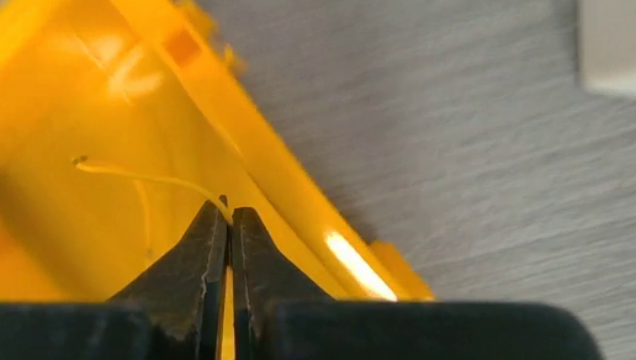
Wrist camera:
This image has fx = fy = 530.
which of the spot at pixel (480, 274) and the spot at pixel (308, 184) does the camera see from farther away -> spot at pixel (480, 274)
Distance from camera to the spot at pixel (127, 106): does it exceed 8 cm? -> Yes.
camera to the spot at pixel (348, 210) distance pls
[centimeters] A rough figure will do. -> 20
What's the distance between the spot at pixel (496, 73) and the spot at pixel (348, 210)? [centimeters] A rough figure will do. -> 7
